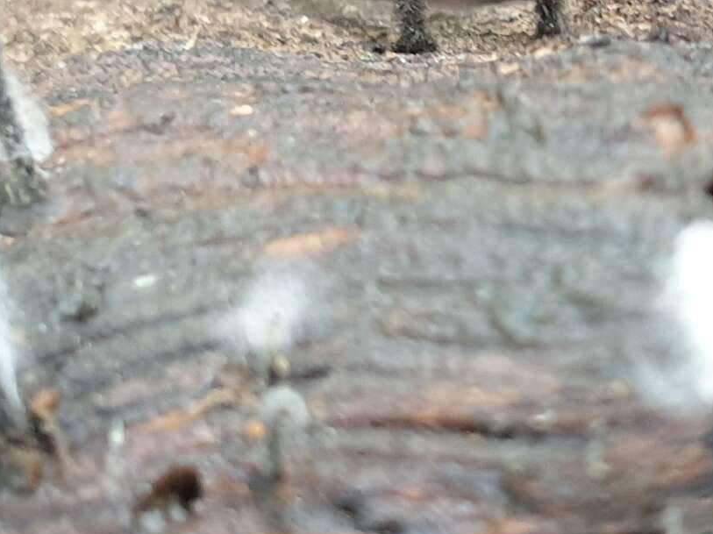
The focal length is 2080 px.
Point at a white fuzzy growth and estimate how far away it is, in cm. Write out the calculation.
Location: (702, 324)
Opposite edges: (696, 409), (710, 221)
Size in the image = sqrt((710 - 696)**2 + (409 - 221)**2) = 189 px
Physical size ~ 1.1 cm
Distance = focal length * physical size / size in the image = 2080 * 1.1 / 189 = 12.1 cm
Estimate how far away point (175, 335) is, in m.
0.123
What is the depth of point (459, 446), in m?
0.120
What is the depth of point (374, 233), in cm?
12.6
